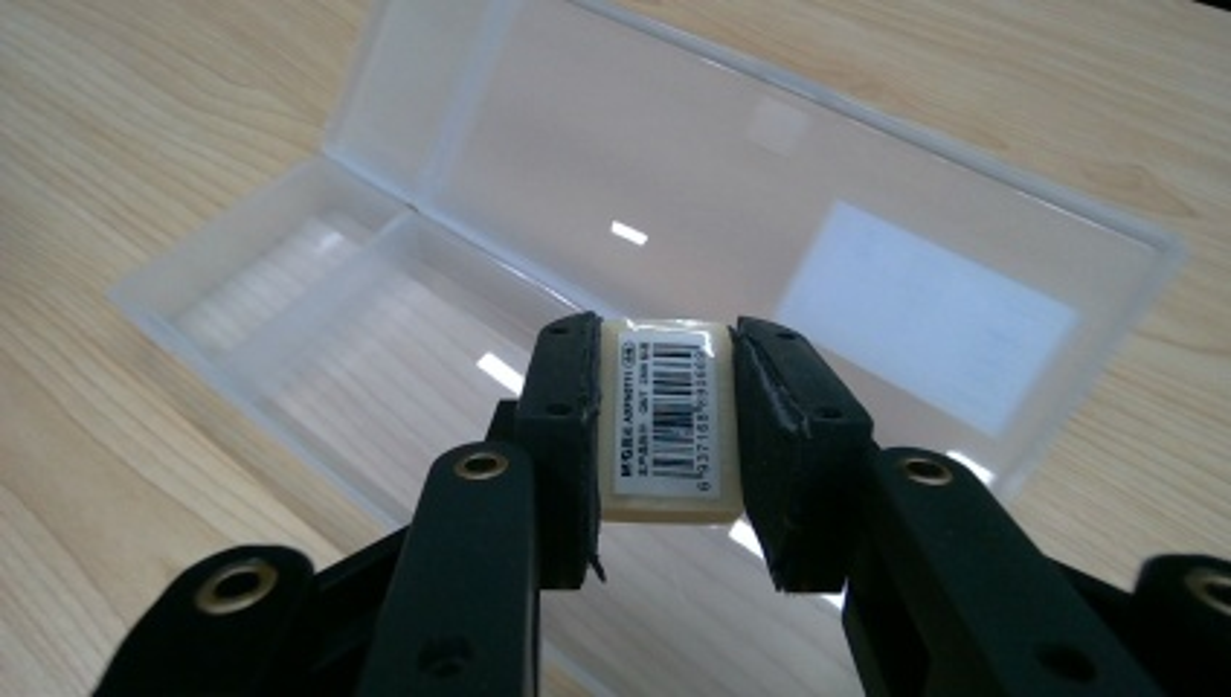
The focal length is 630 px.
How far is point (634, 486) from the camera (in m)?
0.085
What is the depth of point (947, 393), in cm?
17.5
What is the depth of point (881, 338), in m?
0.188
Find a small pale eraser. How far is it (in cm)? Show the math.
Location: (669, 439)
Edge pixels: (670, 320), (670, 521)
Span in the image = 521 - 320 = 201 px
Real span ≈ 3.0 cm
Depth = focal length * real span / span in the image = 630 * 3.0 / 201 = 9.4 cm
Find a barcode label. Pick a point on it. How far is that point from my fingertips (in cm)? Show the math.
Where the fingertips would meet: at (664, 385), depth ≈ 11.2 cm
Barcode label: at (663, 390), depth ≈ 9.2 cm
Forward = object depth - fingertip depth = 9.2 - 11.2 = -2.0 cm
Right of the fingertips ≈ -0.2 cm
Down from the fingertips ≈ 0.0 cm
Straight-line distance = sqrt(forward^2 + right^2 + down^2) = sqrt((-2.0)^2 + (-0.2)^2 + 0.0^2) = 2.0 cm
